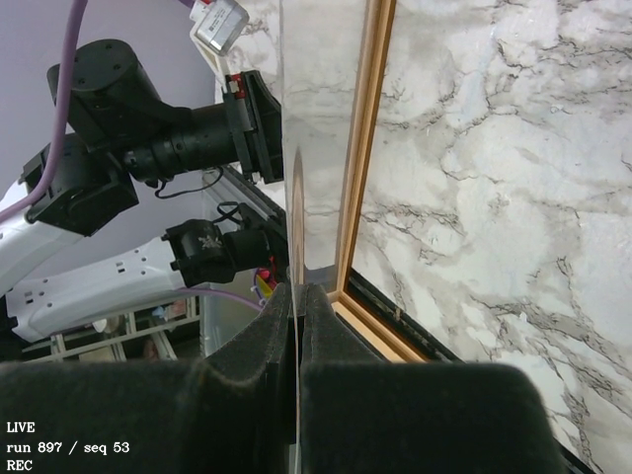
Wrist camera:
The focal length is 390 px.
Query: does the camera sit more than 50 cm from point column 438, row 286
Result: no
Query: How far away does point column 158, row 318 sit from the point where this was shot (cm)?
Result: 265.3 cm
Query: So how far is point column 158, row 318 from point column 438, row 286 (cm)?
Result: 264.9 cm
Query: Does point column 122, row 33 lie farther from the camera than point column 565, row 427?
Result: yes
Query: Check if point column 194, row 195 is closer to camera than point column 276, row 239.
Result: no
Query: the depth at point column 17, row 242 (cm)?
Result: 34.9 cm
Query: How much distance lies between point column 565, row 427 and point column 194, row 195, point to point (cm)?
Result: 74.1 cm
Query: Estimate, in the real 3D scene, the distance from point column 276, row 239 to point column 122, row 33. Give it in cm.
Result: 41.3 cm
